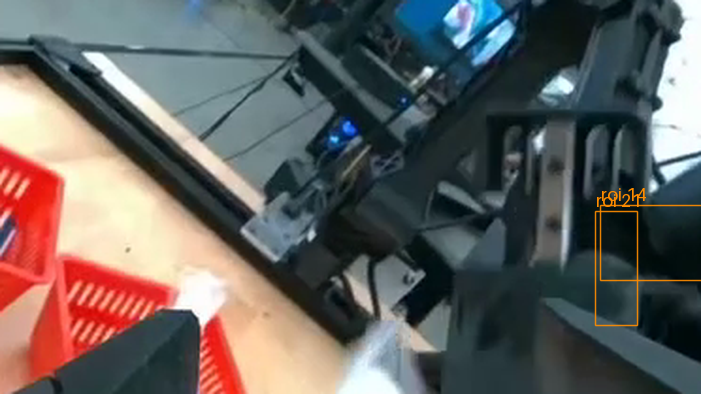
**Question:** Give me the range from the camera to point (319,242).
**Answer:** approx. 0.631 m

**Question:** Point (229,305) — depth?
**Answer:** approx. 0.533 m

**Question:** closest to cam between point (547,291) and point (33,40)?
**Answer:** point (547,291)

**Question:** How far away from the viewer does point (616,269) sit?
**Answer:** approx. 0.212 m

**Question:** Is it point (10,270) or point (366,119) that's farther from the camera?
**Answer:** point (366,119)

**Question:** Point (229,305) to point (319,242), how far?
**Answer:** approx. 0.133 m

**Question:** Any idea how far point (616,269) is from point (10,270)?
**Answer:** approx. 0.277 m

